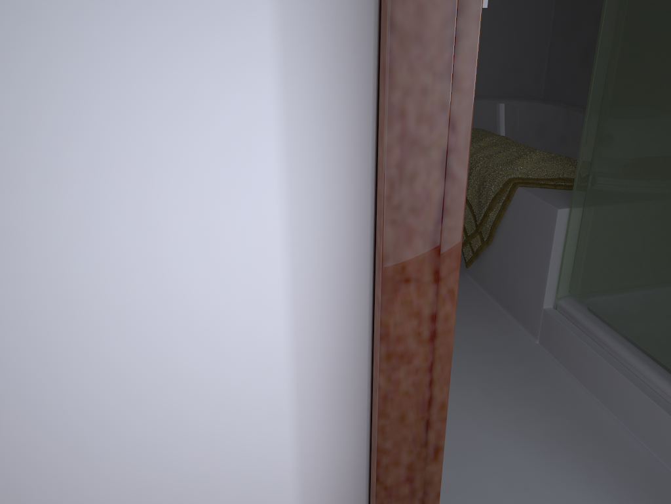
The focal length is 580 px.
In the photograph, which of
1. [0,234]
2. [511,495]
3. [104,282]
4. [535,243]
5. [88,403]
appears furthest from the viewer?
[535,243]

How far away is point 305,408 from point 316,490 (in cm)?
12

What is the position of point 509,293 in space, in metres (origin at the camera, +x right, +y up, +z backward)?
(0.60, -0.14, -2.00)

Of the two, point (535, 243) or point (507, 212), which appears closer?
point (535, 243)

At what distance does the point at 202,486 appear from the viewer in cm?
64

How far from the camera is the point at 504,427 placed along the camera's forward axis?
1.50 metres

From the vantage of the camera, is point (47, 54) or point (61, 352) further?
point (61, 352)

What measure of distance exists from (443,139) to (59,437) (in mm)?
468

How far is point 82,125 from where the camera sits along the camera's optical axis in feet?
1.54

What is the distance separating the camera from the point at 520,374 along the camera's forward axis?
171cm

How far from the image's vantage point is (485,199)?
2.03 metres

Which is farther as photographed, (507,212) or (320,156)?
(507,212)

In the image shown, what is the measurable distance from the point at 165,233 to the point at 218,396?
0.62 feet

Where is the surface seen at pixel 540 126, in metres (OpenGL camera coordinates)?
(1.11, 0.67, -3.13)

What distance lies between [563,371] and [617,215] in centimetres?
49

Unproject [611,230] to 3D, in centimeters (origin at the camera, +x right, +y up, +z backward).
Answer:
(74, 6, -156)

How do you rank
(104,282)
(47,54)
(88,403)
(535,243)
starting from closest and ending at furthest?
1. (47,54)
2. (104,282)
3. (88,403)
4. (535,243)

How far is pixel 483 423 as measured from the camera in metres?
1.51

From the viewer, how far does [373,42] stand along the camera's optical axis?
0.50m

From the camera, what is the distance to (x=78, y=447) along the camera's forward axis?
587 millimetres

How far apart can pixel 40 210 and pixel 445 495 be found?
3.63 feet

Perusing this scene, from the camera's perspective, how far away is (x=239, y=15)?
0.47m
